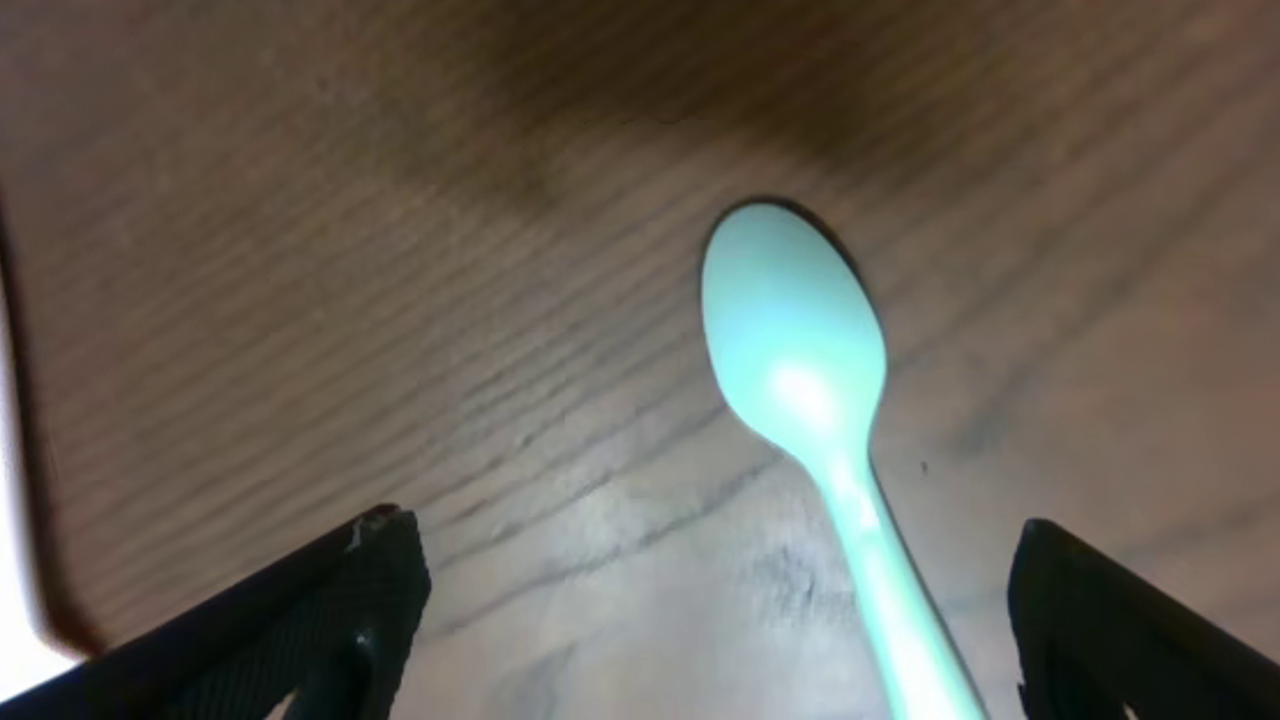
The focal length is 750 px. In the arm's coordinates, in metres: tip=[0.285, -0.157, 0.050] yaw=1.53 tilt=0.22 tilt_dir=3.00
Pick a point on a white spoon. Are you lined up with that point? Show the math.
White spoon: at (796, 349)
Spot straight below the gripper: (700, 407)
Gap right in the image ≈ 0.018 m
Gap up in the image ≈ 0.016 m
Image right, in the arm's axes = (cos(yaw), sin(yaw)) = (cos(1.53), sin(1.53)) = (0.041, 0.999)
Image up, in the arm's axes = (-sin(yaw), cos(yaw)) = (-0.999, 0.041)
Move = gap right × image right + gap up × image up = 0.018 × (0.041, 0.999) + 0.016 × (-0.999, 0.041) = (-0.015, 0.019) m
Target = tip + move = (0.285, -0.157) + (-0.015, 0.019) = (0.270, -0.138) m
Distance to move = √((-0.015)² + 0.019²) = 0.024 m
Lined up (within 0.02 m)? 0.024 ≥ 0.02, so no
